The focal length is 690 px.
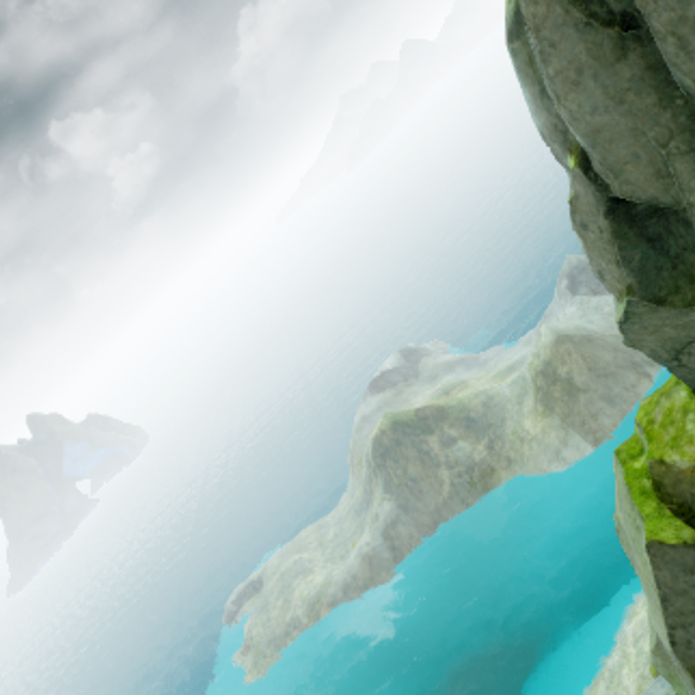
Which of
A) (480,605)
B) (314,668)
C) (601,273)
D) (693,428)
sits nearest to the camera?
(601,273)

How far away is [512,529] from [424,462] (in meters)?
8.58

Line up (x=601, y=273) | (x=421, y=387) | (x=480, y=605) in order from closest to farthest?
(x=601, y=273), (x=480, y=605), (x=421, y=387)

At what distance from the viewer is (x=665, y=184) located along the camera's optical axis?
7.61 meters

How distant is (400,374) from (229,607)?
2752 centimetres

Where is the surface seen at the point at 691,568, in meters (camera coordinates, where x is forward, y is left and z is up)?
(10.25, -5.52, -3.55)

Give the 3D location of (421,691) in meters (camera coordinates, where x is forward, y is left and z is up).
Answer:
(42.76, -4.94, -22.31)

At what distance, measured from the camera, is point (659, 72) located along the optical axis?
6.77 meters

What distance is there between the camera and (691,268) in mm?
8481

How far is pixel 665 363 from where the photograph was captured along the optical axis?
10595mm

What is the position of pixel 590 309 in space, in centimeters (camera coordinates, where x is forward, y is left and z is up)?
(5023, -1836, 271)

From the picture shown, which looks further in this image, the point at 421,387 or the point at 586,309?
the point at 421,387

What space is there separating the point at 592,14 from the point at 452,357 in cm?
6203

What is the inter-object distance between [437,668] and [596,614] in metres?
12.5

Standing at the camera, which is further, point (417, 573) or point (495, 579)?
point (417, 573)

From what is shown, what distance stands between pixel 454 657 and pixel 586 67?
43.0 m

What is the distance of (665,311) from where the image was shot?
29.4ft

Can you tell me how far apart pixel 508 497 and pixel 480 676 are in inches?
464

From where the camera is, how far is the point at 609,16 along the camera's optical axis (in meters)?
6.83

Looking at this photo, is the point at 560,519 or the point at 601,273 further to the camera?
the point at 560,519

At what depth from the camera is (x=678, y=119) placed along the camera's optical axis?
22.7ft

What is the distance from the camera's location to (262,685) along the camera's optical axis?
5171cm

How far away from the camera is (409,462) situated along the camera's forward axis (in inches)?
2011
